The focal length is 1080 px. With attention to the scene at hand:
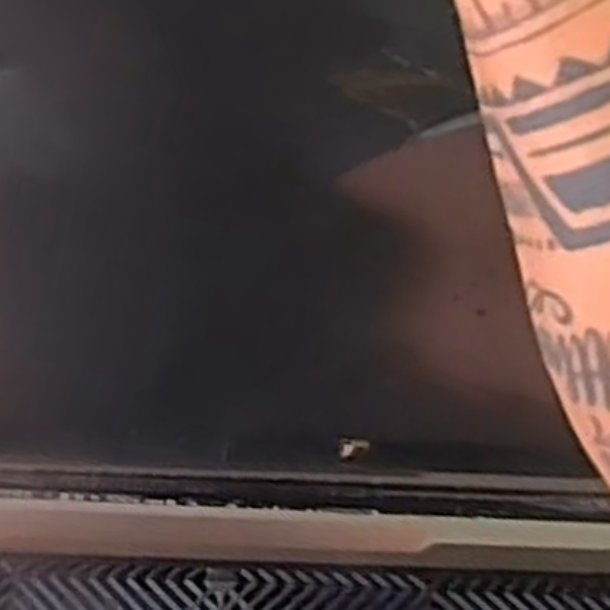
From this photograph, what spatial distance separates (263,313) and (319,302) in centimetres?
5.8

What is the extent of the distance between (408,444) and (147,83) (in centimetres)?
41.1

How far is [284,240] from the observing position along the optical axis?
1.041m

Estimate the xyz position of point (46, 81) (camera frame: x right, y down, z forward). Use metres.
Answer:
(-0.235, -0.203, 0.982)

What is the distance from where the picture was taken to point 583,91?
0.734 ft

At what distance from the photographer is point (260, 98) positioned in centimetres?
100.7

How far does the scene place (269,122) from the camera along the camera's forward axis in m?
1.015

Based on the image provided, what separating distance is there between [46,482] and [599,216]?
55.4 centimetres

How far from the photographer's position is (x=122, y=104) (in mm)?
1001

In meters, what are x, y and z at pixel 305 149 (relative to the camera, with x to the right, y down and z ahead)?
(-0.002, -0.142, 1.017)

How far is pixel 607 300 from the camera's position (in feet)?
0.760

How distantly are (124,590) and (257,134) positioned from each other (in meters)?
0.458

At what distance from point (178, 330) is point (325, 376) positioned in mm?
153

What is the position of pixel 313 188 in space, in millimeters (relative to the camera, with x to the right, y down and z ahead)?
(6, -107, 1021)

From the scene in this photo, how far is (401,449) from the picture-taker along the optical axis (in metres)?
1.021

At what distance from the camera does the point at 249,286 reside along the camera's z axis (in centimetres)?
105.5

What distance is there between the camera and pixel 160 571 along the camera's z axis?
1055 mm
